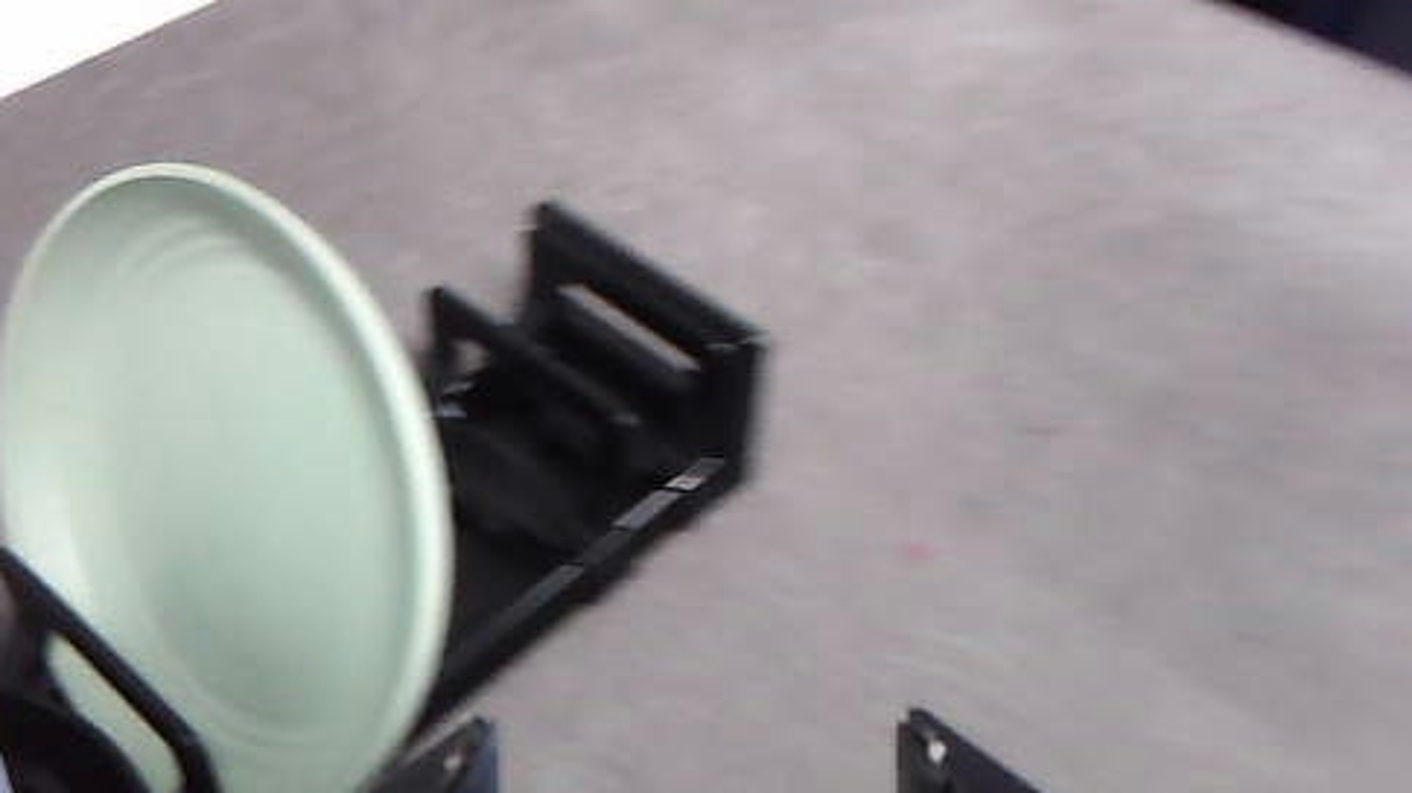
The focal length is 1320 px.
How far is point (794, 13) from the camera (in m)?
0.780
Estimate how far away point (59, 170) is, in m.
0.652
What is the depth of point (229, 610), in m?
0.421
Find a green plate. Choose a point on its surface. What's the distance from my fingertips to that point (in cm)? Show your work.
Where the fingertips would meet: at (698, 759), depth ≈ 13.3 cm
Green plate: at (214, 438), depth ≈ 41.3 cm
Ahead = object depth − fingertip depth = 41.3 − 13.3 = 28.0 cm
Right of the fingertips ≈ -15.1 cm
Down from the fingertips ≈ -4.3 cm
Distance = √(ahead² + right² + down²) = √(28.0² + (-15.1)² + (-4.3)²) = 32.1 cm
